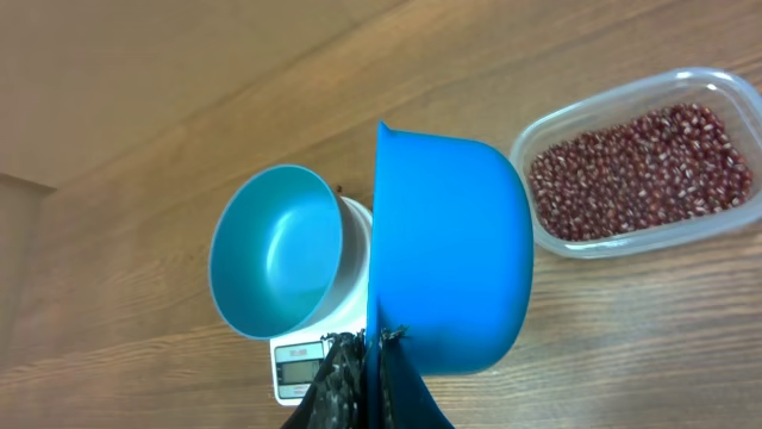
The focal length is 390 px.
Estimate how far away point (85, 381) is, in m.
0.619
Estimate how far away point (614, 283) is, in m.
0.313
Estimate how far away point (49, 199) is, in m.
0.871
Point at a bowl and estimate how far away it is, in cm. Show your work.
Location: (707, 87)
Edges: (624, 86), (668, 246)
Size in the image = sqrt((668 - 624)^2 + (246 - 86)^2) = 166 px
Physical size ≈ 11.8 cm
Depth = focal length * physical size / size in the image = 390 * 11.8 / 166 = 27.7 cm
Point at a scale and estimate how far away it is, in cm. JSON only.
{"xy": [300, 349], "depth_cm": 41.4}
